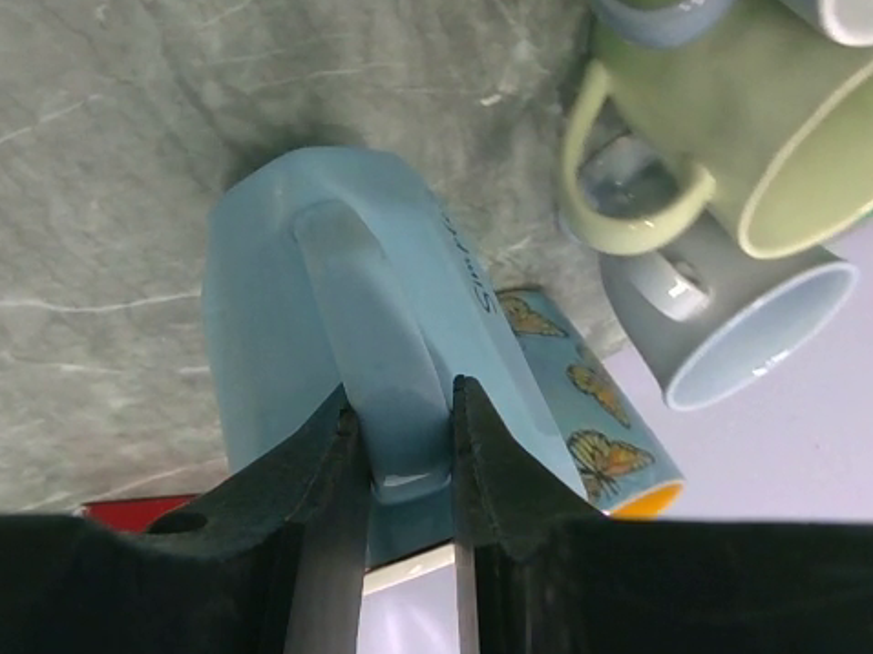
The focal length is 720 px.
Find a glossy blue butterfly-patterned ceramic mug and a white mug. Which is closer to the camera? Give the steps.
Glossy blue butterfly-patterned ceramic mug: at (632, 479), depth ≈ 28.7 cm
White mug: at (713, 315), depth ≈ 24.4 cm
Depths: 24.4 < 28.7
Closer: white mug
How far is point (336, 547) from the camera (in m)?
0.07
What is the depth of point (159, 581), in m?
0.04
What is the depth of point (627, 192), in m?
0.31
